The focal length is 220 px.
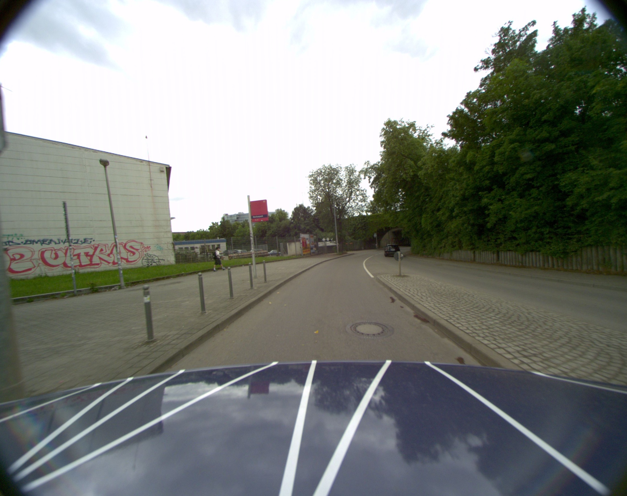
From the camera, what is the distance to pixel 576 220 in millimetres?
9059

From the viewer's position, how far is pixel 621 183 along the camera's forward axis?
663cm

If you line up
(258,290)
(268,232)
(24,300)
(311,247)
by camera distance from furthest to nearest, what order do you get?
(268,232), (311,247), (24,300), (258,290)

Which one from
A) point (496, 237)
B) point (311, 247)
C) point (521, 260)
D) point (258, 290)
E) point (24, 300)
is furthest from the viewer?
point (311, 247)

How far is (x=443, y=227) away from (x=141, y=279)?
74.3 feet

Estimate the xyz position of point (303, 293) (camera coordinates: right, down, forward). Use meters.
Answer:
(-0.41, 1.54, 7.92)

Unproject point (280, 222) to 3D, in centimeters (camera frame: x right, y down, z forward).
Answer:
(-908, -751, 5867)

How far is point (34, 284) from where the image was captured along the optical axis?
12427 mm

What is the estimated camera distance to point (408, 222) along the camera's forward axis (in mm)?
26049

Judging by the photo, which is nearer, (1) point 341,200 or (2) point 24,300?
(2) point 24,300

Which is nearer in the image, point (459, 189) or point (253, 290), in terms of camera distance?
point (253, 290)

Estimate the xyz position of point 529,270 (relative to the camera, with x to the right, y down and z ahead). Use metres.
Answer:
(10.50, 0.96, 10.76)

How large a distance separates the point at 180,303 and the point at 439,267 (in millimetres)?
14518

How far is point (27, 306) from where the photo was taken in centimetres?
921

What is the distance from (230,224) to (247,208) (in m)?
69.8

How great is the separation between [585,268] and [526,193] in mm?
3880

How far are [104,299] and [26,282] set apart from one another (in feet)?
34.9

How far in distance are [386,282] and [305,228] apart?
149 feet

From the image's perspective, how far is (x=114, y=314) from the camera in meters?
6.47

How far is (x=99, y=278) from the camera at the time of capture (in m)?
13.0

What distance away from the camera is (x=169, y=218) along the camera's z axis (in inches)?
744

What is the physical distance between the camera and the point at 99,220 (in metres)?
16.4

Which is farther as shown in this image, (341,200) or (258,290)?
(341,200)
